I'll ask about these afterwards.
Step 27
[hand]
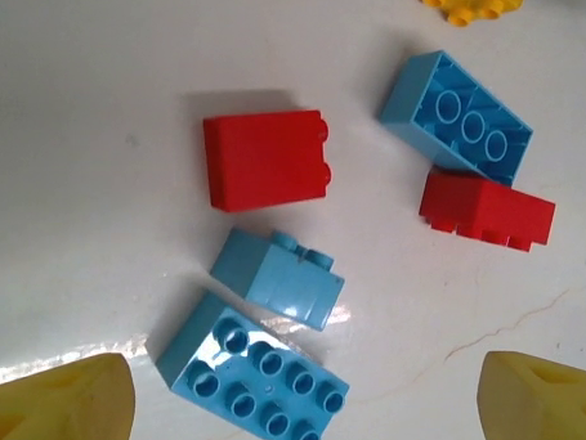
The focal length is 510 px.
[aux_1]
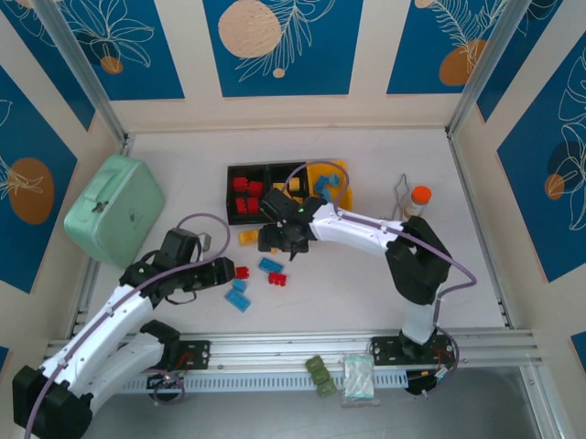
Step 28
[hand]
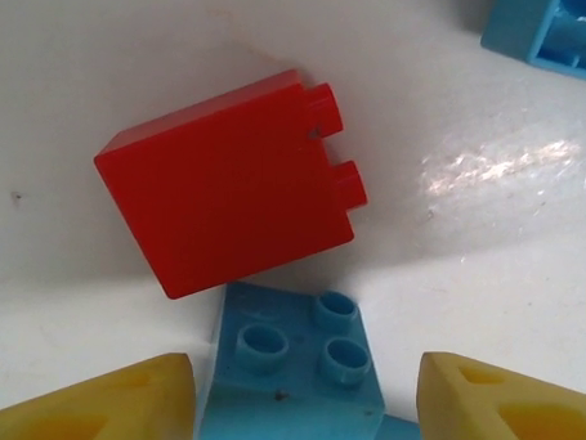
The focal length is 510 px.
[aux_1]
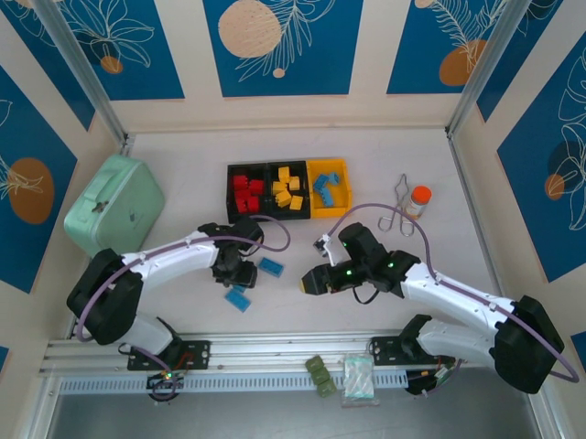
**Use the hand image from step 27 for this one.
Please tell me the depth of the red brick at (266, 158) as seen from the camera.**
Maybe 169 millimeters.

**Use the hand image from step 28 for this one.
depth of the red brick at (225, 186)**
Somewhere near 89 millimeters.

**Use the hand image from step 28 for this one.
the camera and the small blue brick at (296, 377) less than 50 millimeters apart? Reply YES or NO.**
NO

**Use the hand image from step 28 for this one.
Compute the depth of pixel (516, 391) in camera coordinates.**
Pixel (516, 391) sits about 75 millimeters away.

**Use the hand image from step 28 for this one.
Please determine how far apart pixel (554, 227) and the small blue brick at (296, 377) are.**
The distance is about 67 millimeters.

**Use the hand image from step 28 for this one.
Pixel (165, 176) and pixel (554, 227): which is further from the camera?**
I think pixel (554, 227).

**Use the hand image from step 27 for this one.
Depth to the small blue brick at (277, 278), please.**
It's about 159 millimeters away.

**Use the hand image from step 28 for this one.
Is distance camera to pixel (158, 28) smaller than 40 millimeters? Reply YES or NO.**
NO

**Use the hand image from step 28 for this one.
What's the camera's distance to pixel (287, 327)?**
104 millimeters, roughly.

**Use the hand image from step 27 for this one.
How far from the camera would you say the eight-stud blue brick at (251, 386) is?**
Depth: 175 millimeters.

